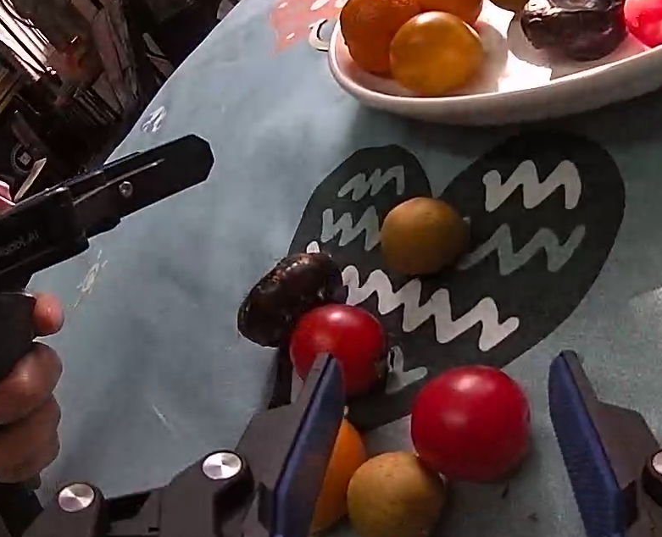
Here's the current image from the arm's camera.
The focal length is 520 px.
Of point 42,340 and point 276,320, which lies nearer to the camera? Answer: point 276,320
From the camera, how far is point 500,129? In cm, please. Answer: approx. 19.4 centimeters
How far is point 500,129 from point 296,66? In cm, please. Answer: approx. 21.0 centimeters
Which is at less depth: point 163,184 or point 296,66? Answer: point 163,184
